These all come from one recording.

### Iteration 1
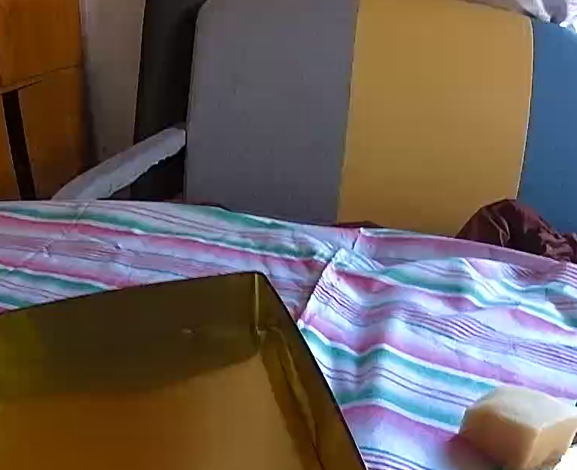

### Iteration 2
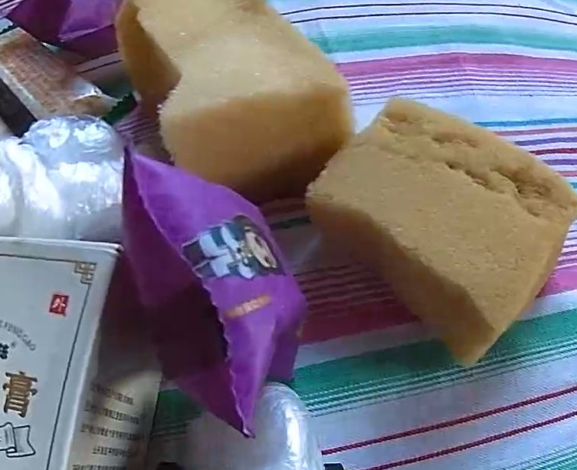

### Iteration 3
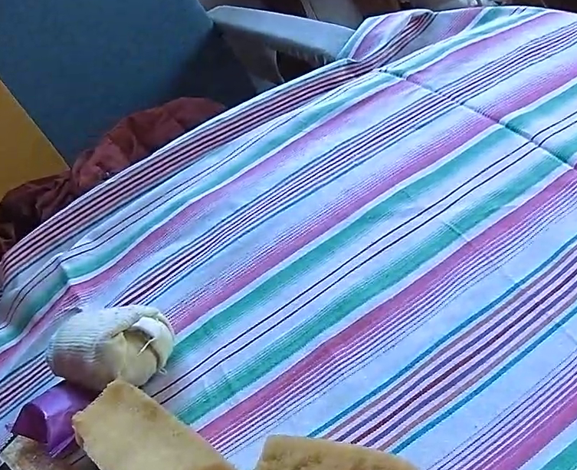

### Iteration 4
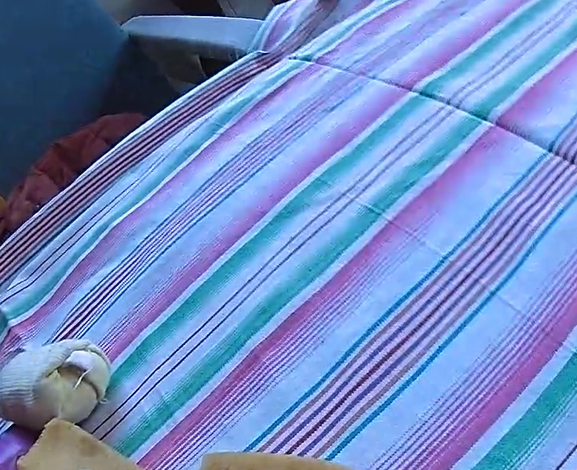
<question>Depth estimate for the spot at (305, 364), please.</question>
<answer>0.214 metres</answer>
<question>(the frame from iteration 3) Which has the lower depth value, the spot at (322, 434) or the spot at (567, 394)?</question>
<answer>the spot at (567, 394)</answer>
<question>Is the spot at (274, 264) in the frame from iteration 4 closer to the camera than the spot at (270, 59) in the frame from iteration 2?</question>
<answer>no</answer>
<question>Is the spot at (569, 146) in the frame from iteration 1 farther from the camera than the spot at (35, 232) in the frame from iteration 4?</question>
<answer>yes</answer>
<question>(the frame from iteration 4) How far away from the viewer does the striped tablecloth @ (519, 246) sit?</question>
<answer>0.207 metres</answer>
